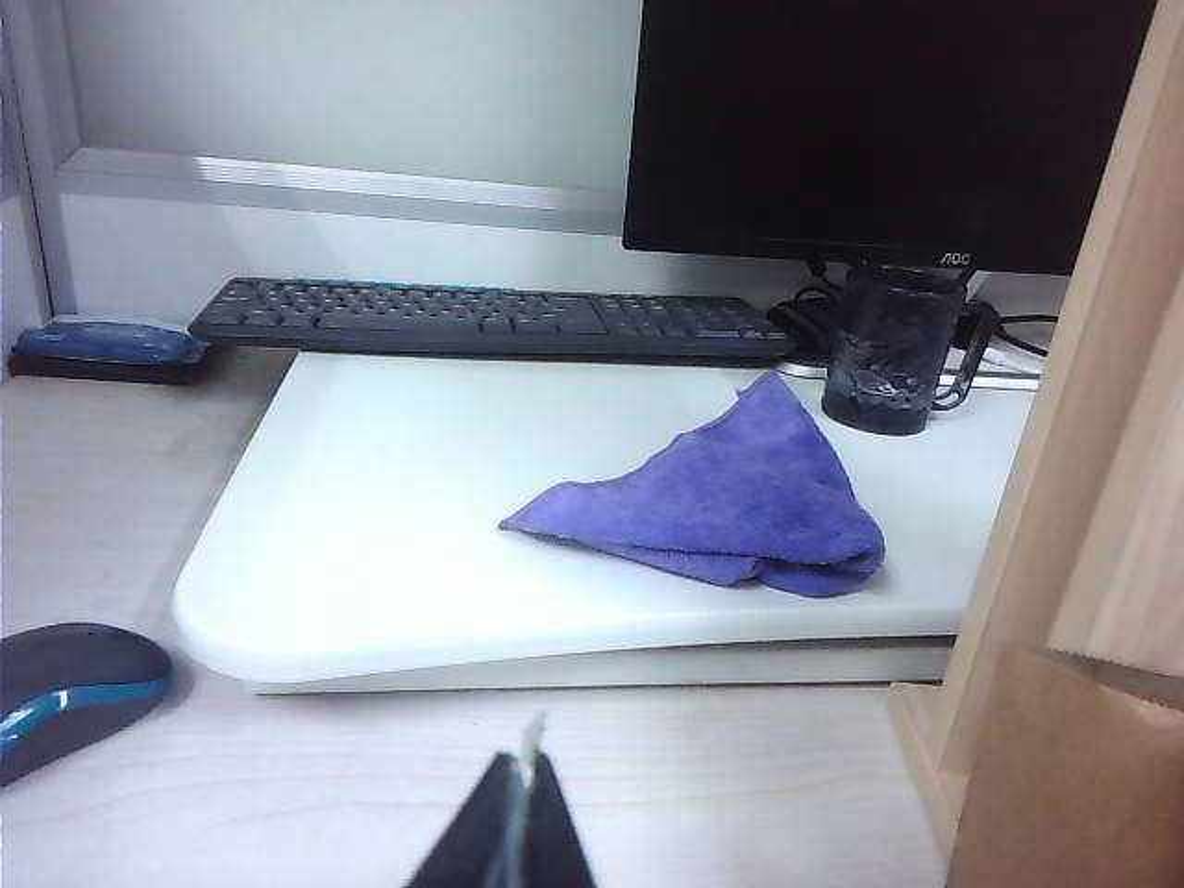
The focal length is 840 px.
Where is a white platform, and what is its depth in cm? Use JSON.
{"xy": [352, 565], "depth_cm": 36.5}
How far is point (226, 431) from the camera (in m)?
0.578
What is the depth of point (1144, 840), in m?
0.201
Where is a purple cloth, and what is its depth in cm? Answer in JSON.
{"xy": [746, 498], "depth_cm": 38.1}
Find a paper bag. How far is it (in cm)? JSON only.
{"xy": [1075, 790], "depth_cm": 21.3}
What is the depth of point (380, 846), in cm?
30.0
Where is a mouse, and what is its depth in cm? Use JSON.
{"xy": [76, 679], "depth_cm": 31.8}
